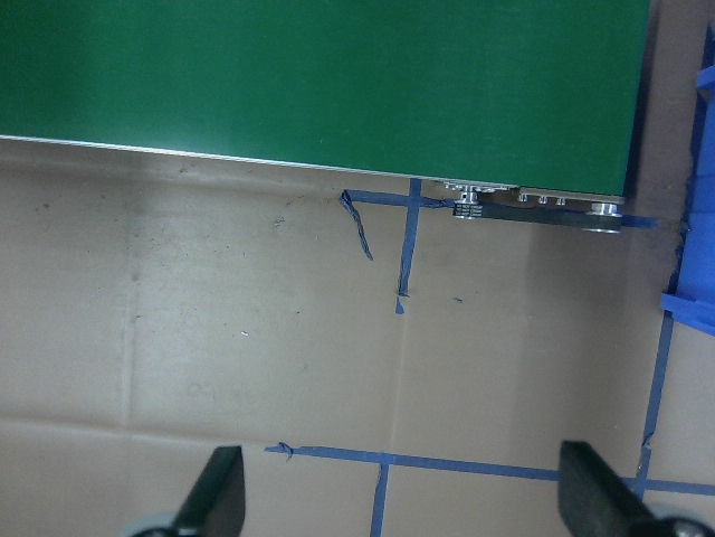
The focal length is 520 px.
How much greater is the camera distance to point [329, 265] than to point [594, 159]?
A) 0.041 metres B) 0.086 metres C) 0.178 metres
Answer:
B
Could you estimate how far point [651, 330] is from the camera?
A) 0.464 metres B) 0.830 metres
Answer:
A
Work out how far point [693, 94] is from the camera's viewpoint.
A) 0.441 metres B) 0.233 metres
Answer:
A
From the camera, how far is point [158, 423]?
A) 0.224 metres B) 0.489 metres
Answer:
B
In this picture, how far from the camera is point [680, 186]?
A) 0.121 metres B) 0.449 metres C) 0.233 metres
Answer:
B
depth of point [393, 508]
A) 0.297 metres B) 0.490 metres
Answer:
B
